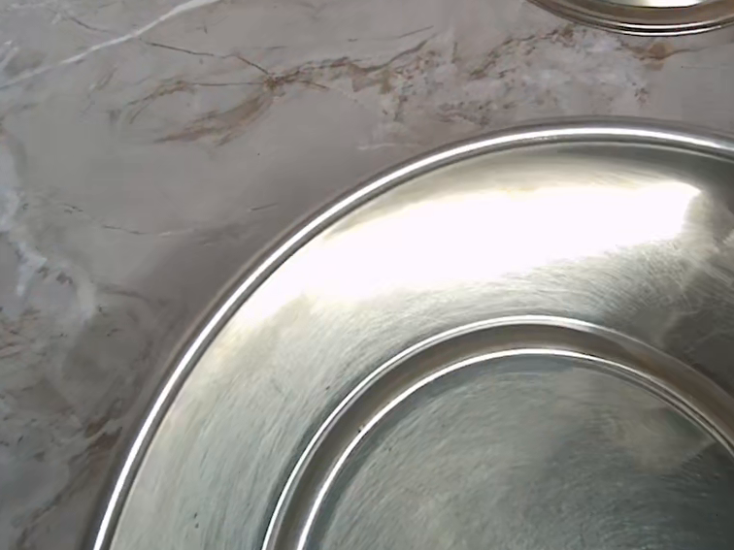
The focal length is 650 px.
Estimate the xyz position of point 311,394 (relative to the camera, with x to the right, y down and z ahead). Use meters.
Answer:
(-0.019, 0.041, 0.249)

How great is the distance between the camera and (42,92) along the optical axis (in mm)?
447

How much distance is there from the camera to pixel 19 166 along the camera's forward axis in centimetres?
42.3

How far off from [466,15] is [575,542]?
31.3 cm

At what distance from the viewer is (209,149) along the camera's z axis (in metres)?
0.411

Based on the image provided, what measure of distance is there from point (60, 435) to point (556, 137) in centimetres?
28.7

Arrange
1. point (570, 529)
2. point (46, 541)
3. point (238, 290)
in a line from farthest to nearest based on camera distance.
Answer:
point (46, 541) > point (570, 529) > point (238, 290)

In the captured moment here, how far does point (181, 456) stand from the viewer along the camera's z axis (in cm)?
18.5

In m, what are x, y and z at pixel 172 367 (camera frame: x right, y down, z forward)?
(-0.049, 0.022, 0.175)

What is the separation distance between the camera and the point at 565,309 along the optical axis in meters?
0.251

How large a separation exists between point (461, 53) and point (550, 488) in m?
0.259

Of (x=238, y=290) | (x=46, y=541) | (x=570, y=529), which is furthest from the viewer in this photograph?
(x=46, y=541)

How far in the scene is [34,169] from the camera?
0.421 metres

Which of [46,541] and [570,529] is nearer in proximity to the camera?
[570,529]

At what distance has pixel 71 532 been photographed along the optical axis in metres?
0.330

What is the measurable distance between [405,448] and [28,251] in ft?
0.801

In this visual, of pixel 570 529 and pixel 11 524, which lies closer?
pixel 570 529

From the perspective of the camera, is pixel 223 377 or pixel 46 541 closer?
pixel 223 377

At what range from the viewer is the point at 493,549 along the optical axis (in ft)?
0.979

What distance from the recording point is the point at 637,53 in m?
0.405

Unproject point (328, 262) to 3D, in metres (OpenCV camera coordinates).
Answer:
(-0.010, -0.004, 0.199)

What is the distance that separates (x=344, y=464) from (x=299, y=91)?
0.224m

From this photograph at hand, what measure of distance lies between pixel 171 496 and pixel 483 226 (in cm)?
11.6
